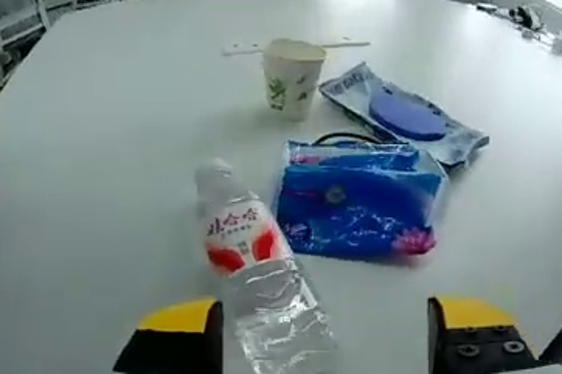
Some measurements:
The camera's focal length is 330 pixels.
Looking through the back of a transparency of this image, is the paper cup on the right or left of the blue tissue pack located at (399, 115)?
right
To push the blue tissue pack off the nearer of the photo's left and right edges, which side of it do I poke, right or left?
left
